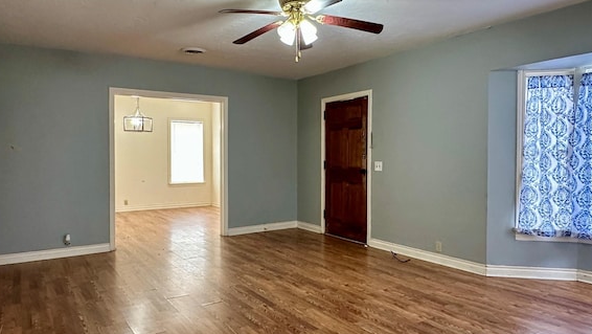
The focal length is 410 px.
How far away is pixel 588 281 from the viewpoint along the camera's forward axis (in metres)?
3.86

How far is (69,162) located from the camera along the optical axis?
4845 millimetres

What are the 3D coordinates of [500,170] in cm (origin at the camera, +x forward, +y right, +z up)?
(410, 204, -3)

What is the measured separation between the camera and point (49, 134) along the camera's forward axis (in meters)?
4.72

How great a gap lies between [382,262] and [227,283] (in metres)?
1.79

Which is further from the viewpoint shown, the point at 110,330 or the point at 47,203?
the point at 47,203

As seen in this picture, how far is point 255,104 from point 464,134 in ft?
10.5

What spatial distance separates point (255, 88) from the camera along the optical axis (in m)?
6.30

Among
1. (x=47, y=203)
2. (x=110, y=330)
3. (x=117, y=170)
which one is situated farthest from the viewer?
(x=117, y=170)

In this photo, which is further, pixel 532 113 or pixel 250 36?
pixel 532 113

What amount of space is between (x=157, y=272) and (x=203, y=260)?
0.61 meters

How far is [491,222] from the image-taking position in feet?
13.5

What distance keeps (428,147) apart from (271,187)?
271 cm

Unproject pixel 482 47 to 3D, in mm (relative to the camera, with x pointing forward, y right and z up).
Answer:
(4089, 1863, 1191)

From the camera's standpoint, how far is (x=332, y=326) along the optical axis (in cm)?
289

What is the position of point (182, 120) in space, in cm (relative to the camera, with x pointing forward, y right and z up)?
(926, -260, 105)

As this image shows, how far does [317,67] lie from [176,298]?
145 inches

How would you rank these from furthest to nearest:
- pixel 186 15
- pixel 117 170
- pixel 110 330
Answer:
pixel 117 170
pixel 186 15
pixel 110 330

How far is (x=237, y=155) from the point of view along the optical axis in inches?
243

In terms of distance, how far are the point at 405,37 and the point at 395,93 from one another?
34.6 inches

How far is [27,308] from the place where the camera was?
125 inches

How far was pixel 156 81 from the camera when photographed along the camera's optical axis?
5387mm

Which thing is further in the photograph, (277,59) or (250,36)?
(277,59)
